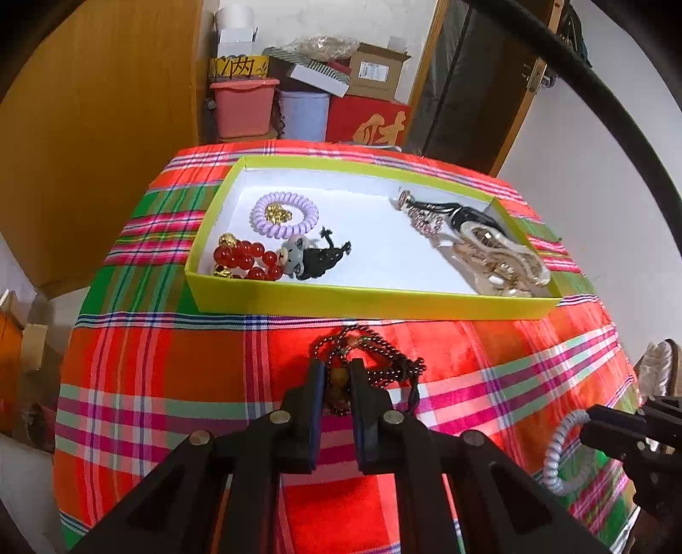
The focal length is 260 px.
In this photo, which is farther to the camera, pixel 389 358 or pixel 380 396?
pixel 389 358

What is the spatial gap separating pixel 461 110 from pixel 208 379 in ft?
6.859

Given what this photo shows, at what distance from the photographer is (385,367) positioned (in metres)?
0.140

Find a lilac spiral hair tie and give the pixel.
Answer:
(284, 213)

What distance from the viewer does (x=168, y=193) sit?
0.209 m

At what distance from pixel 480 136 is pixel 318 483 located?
2184mm

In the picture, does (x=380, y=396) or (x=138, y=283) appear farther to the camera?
(x=138, y=283)

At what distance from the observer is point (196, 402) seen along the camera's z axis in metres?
0.109

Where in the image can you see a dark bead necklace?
[375,356]

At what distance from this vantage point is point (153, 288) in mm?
142

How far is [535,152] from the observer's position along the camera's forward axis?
1.217 metres

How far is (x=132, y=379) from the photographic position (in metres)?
0.105

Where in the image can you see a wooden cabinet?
[107, 128]

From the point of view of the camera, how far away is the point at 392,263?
19.2cm

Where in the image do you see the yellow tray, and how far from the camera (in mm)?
(371,301), 140 mm

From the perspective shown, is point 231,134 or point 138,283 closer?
point 138,283

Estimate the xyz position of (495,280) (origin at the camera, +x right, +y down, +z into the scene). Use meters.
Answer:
(0.122, -0.013, 0.178)

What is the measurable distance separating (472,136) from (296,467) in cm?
223.8

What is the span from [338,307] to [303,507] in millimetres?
105

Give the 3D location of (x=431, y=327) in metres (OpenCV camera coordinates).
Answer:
(0.060, 0.020, 0.163)

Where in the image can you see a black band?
(469,215)

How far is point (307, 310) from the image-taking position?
5.65 inches

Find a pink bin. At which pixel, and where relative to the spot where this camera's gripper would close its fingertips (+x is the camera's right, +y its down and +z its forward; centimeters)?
[243, 109], offset (-29.9, -62.8, 50.1)
